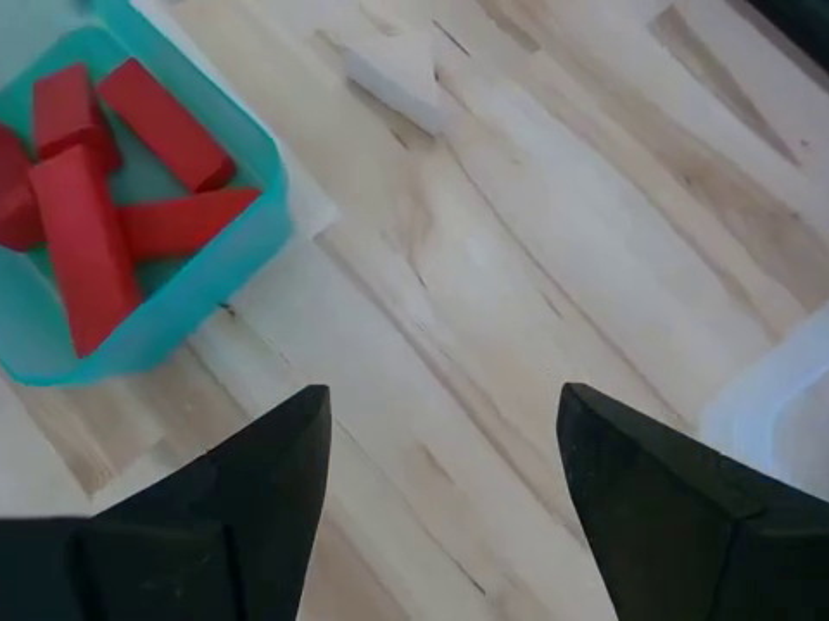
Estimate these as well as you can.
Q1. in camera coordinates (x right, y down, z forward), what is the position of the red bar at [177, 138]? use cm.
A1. (-10.4, -8.3, 26.2)

